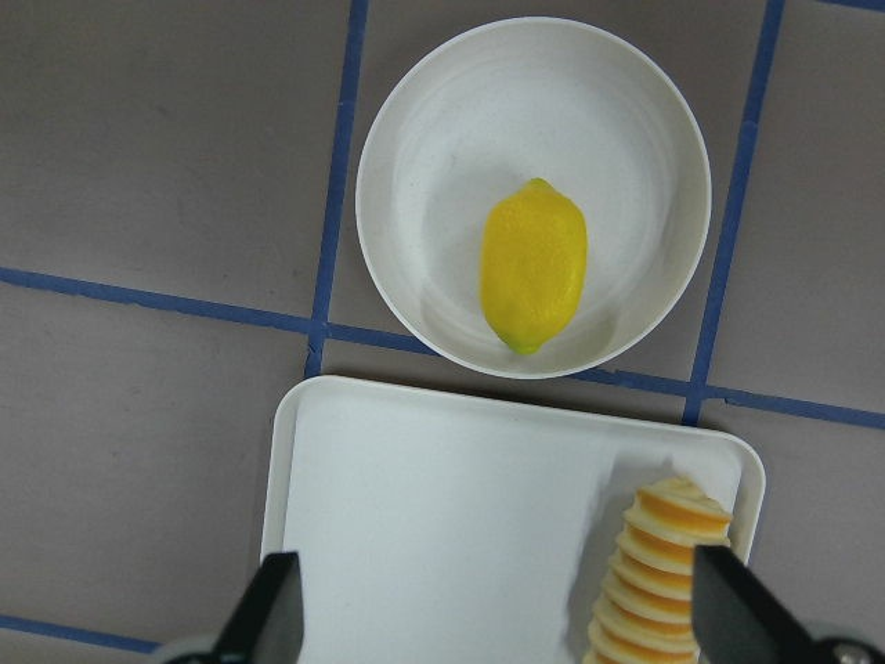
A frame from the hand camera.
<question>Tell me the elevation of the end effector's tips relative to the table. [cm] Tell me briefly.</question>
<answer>The drop is 24.2 centimetres.</answer>
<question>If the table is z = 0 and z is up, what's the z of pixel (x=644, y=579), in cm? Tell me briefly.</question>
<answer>It's 4.2 centimetres up.</answer>
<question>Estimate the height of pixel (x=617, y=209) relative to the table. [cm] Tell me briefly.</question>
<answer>Its height is 0.0 centimetres.</answer>
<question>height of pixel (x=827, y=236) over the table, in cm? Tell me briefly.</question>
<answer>Its height is 0.0 centimetres.</answer>
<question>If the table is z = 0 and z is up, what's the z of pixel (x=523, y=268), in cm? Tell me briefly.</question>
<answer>Its height is 5.9 centimetres.</answer>
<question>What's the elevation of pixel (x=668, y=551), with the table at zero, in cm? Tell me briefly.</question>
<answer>It's 4.3 centimetres up.</answer>
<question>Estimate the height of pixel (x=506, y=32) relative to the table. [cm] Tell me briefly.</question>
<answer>Its height is 2.3 centimetres.</answer>
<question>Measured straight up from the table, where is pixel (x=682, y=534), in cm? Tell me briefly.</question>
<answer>It's 4.1 centimetres up.</answer>
